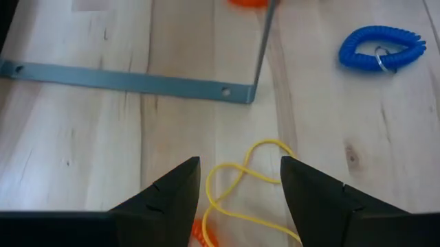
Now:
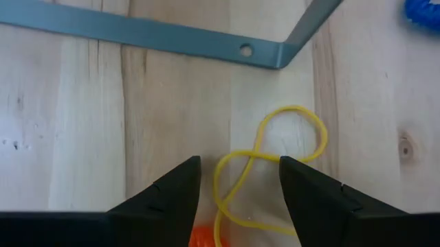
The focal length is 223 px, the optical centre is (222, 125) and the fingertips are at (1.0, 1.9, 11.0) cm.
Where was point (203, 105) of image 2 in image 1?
[196, 131]
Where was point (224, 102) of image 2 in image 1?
[211, 129]
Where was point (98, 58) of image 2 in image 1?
[125, 103]
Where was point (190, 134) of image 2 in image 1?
[187, 153]
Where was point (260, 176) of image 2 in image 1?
[243, 184]
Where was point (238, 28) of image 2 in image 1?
[220, 77]
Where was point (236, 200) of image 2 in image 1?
[225, 202]
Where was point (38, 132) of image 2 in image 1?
[82, 153]
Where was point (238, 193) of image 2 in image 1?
[228, 197]
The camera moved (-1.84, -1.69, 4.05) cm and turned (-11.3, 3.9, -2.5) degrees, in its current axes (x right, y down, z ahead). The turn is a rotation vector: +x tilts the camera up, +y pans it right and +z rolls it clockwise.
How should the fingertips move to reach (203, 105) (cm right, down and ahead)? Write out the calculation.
Same point in image 1: (196, 131)
Lens distortion: small
With the camera's turn undone = (196, 131) rotated by (11.3, -3.9, 2.5) degrees = (181, 85)
Shift in x = 181 - 203 = -22 px
Pixels from centre = 181 - 222 = -41 px
Depth = (focal length * move right - pixels from centre * move ahead) / shift = (223 * (-1.84) - (-41) * 4.05) / (-22) = (-410.32 - (-166.05)) / (-22) = -244.27 / (-22) = 11.1 cm
Right of the camera = (x - centre x) * depth / focal length = (203 - 222) * 11.1 / 223 = -0.9 cm
Down from the camera = (y - centre y) * depth / focal length = (105 - 125) * 11.1 / 223 = -1.0 cm
From the fingertips = (right, down, depth) - fingertips = (-0.9, -1.0, 11.1) - (1.0, 1.9, 11.0) = (-1.9, -2.9, 0.1) cm
Between the fingers? no
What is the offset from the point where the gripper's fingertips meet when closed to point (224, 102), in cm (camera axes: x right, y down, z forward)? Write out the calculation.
Same point in image 1: (211, 129)
Lens distortion: small
With the camera's turn undone = (211, 129) rotated by (11.3, -3.9, 2.5) degrees = (196, 84)
Shift in x = 196 - 224 = -28 px
Pixels from centre = 196 - 222 = -26 px
Depth = (focal length * move right - pixels from centre * move ahead) / shift = (223 * (-1.84) - (-26) * 4.05) / (-28) = (-410.32 - (-105.3)) / (-28) = -305.02 / (-28) = 10.9 cm
Right of the camera = (x - centre x) * depth / focal length = (224 - 222) * 10.9 / 223 = 0.1 cm
Down from the camera = (y - centre y) * depth / focal length = (102 - 125) * 10.9 / 223 = -1.1 cm
From the fingertips = (right, down, depth) - fingertips = (0.1, -1.1, 10.9) - (1.0, 1.9, 11.0) = (-0.9, -3.0, -0.1) cm
Between the fingers? no
